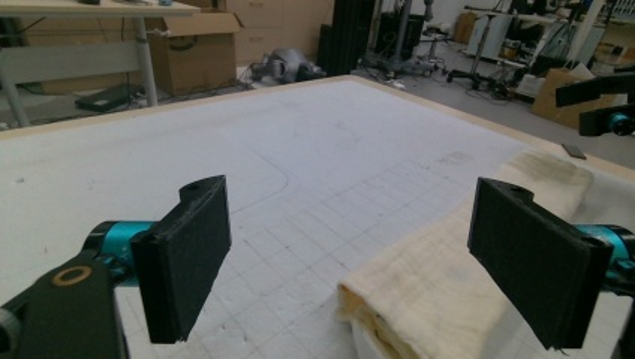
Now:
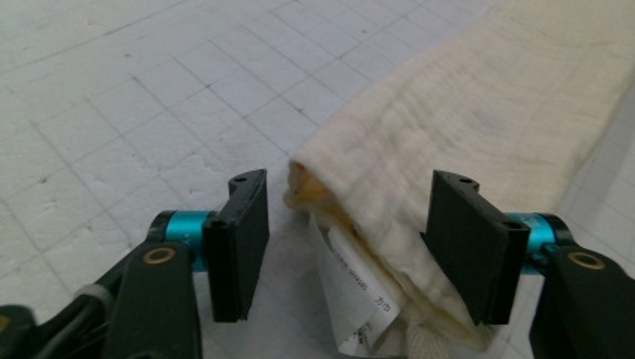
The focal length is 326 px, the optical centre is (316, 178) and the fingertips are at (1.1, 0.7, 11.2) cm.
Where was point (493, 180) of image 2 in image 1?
[460, 306]
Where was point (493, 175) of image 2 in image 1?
[460, 303]
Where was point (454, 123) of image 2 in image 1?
[436, 273]
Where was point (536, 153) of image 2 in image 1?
[484, 292]
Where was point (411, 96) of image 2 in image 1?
[407, 255]
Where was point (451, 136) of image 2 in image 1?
[434, 281]
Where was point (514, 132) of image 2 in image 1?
[473, 279]
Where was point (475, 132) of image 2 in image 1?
[449, 279]
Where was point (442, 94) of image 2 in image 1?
[427, 256]
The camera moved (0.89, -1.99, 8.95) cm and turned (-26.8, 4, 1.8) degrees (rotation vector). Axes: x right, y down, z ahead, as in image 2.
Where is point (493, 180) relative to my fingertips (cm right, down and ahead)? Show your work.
In image 1: (460, 306)
Lens distortion: small
With the camera's turn undone = (460, 306) rotated by (26.8, -4, -1.8) degrees = (427, 142)
Parallax in x = 427 − 493 = -66 px
Pixels from centre = 427 − 316 = 111 px
Depth = (focal length × move right − pixels from centre × move ahead) ÷ parallax = (326 × 0.89 − 111 × 8.95) ÷ (-66) = (290.14 − 993.45) ÷ (-66) = -703.31 ÷ (-66) = 10.7 cm
Right of the camera = (x − centre x) × depth ÷ focal length = (493 − 316) × 10.7 ÷ 326 = 5.8 cm
Down from the camera = (y − centre y) × depth ÷ focal length = (180 − 178) × 10.7 ÷ 326 = 0.1 cm
From the fingertips = (right, down, depth) − fingertips = (5.8, 0.1, 10.7) − (1.1, 0.7, 11.2) = (4.7, -0.6, -0.5) cm
Between the fingers? maybe
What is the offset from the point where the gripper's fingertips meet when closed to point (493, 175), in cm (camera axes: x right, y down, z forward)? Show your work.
In image 1: (460, 303)
Lens distortion: small
With the camera's turn undone = (460, 303) rotated by (26.8, -4, -1.8) degrees = (427, 140)
Parallax in x = 427 − 493 = -66 px
Pixels from centre = 427 − 316 = 111 px
Depth = (focal length × move right − pixels from centre × move ahead) ÷ parallax = (326 × 0.89 − 111 × 8.95) ÷ (-66) = (290.14 − 993.45) ÷ (-66) = -703.31 ÷ (-66) = 10.7 cm
Right of the camera = (x − centre x) × depth ÷ focal length = (493 − 316) × 10.7 ÷ 326 = 5.8 cm
Down from the camera = (y − centre y) × depth ÷ focal length = (175 − 178) × 10.7 ÷ 326 = -0.1 cm
From the fingertips = (right, down, depth) − fingertips = (5.8, -0.1, 10.7) − (1.1, 0.7, 11.2) = (4.7, -0.8, -0.5) cm
Between the fingers? maybe
